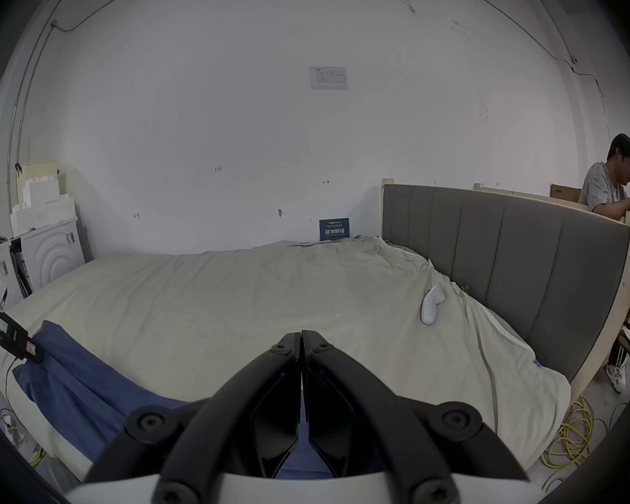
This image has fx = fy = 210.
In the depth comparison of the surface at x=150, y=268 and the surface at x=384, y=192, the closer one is the surface at x=150, y=268.
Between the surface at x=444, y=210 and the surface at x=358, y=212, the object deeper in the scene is the surface at x=358, y=212.
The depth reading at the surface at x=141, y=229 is 1109 mm.
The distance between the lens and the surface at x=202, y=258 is 1012 mm.
